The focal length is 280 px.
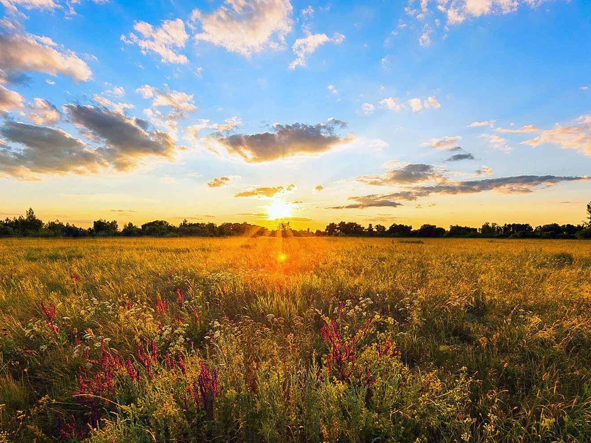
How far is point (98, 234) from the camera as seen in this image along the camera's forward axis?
206ft

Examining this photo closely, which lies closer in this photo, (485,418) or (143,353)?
(485,418)

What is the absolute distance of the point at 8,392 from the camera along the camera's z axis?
2.73 metres

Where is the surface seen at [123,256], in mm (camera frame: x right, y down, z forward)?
(-8008, 1675, 12925)

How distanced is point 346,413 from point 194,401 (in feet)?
4.27

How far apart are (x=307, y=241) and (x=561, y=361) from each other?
2904 cm

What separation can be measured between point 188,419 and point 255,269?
610 cm

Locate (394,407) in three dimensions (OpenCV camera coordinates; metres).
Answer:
(0.86, 1.64, 2.42)

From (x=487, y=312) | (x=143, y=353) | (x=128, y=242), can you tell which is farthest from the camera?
(x=128, y=242)

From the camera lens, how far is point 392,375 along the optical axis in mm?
2583

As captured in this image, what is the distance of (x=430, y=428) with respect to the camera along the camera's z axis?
2.27 metres

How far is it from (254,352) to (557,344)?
371 centimetres

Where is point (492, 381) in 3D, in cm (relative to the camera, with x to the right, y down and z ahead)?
(198, 161, 277)

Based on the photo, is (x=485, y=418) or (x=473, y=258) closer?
(x=485, y=418)

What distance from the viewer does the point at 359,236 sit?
65.0 m

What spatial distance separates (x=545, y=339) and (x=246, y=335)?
3.88 m

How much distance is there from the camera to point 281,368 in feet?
8.28

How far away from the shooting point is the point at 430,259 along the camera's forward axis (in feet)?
39.3

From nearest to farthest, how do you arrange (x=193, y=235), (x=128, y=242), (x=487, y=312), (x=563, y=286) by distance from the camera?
(x=487, y=312), (x=563, y=286), (x=128, y=242), (x=193, y=235)

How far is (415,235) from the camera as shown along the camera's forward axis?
71251 millimetres

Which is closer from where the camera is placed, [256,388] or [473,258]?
[256,388]

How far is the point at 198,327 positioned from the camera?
4.09 m

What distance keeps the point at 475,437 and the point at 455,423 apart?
0.15m
